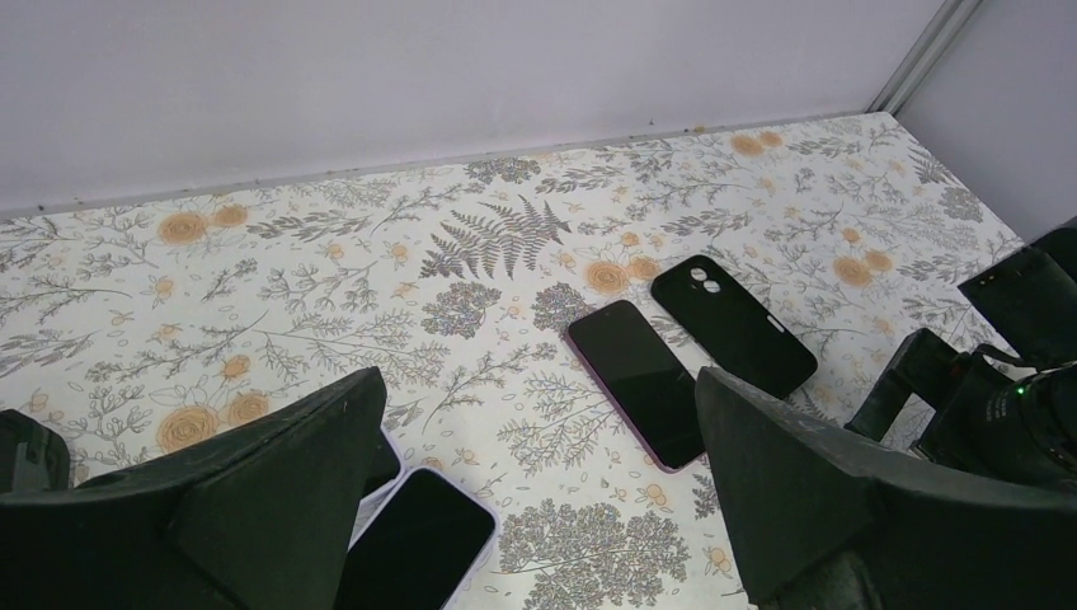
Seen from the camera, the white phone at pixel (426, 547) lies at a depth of 351 mm.
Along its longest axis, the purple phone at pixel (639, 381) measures 144 mm.
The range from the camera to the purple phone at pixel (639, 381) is 443 mm.
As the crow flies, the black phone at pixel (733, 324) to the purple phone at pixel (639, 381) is 116 mm.
